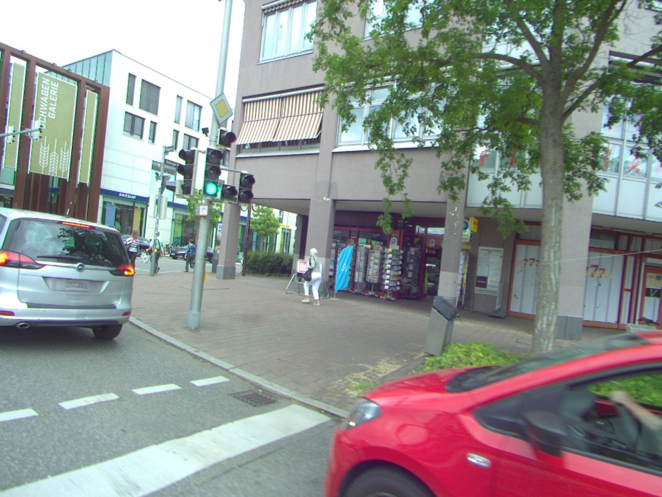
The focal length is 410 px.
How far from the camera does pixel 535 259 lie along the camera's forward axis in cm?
1380

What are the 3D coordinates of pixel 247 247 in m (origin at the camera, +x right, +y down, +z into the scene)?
(-4.41, -0.02, 21.39)

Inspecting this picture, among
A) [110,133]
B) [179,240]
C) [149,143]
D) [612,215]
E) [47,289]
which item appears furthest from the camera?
[179,240]

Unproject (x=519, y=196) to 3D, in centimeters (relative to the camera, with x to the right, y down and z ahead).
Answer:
(521, -139, 1146)

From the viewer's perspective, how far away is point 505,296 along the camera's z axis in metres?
14.0

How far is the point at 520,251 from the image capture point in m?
14.1

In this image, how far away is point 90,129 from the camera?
34.0 meters

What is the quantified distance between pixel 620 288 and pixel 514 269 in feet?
11.4

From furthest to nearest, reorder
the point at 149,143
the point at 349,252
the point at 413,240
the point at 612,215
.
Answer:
the point at 149,143
the point at 413,240
the point at 349,252
the point at 612,215

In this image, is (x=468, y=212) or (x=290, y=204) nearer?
(x=468, y=212)

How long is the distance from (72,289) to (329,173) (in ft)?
33.5

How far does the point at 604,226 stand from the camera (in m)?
13.6

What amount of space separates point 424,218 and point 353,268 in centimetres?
343

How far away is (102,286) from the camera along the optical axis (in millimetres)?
5233

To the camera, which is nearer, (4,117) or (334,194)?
(334,194)

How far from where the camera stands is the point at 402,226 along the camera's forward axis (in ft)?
54.3

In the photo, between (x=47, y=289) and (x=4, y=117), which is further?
(x=4, y=117)

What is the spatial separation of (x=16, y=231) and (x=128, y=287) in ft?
4.63

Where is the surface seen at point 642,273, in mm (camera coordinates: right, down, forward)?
(10706, 819, 14296)

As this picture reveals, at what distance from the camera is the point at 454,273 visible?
11823 mm

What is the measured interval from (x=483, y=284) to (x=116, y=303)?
12.2 metres

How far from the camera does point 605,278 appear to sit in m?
13.8

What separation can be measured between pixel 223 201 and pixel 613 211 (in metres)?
10.0
